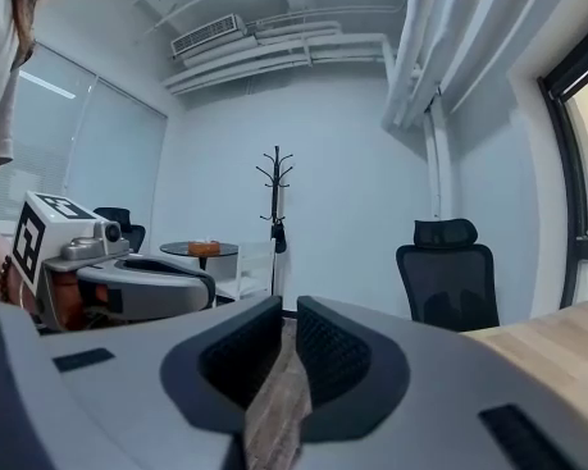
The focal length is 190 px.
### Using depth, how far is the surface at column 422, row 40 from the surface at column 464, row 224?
3.3 feet

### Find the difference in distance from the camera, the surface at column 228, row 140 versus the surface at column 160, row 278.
6.1 feet

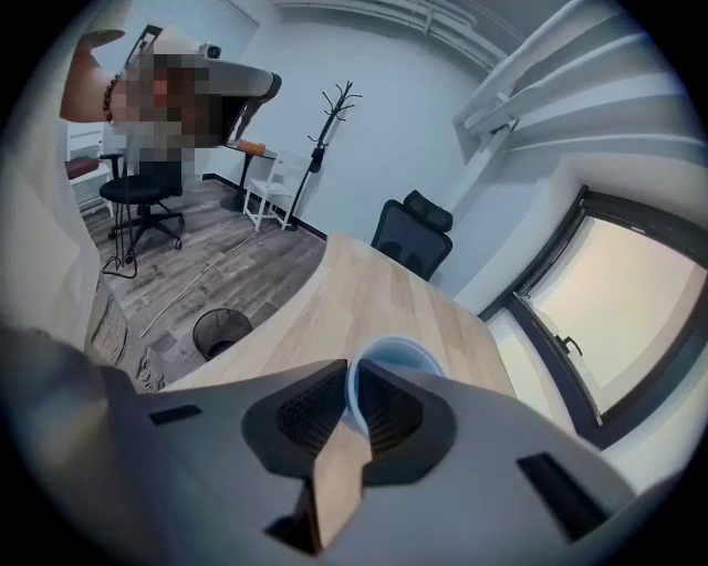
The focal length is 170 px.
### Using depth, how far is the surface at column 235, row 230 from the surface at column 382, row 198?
5.2 feet

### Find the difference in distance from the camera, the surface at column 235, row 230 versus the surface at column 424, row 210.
1.3 feet

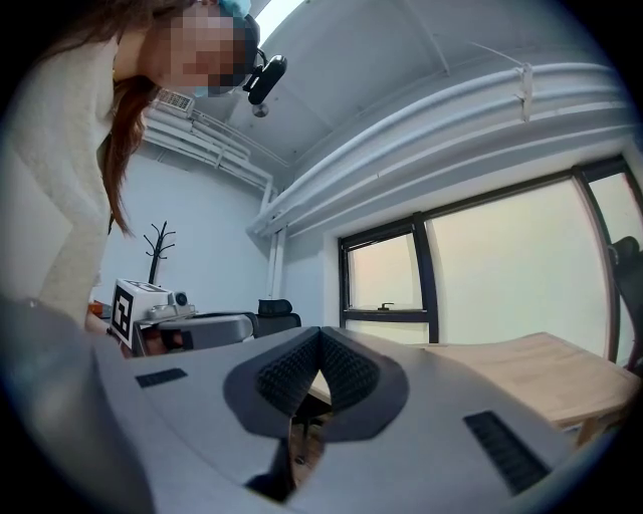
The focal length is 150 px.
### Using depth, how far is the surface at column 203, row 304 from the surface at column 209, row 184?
5.4 feet

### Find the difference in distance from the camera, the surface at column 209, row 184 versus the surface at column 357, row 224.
0.9 feet

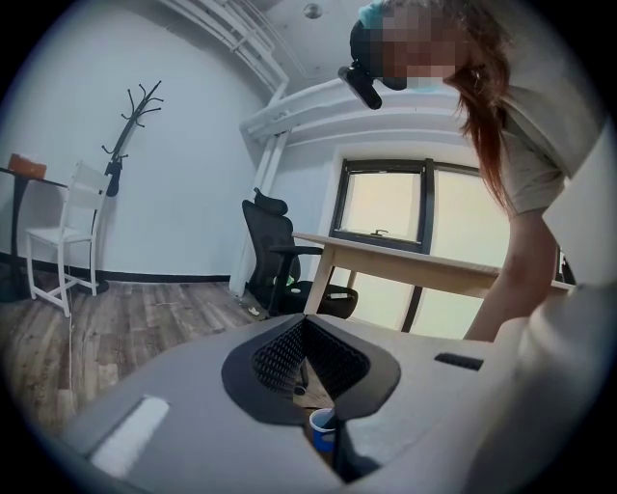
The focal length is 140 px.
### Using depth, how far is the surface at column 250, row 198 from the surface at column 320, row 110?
3.9 feet

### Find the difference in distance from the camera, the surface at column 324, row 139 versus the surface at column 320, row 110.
1.1 feet

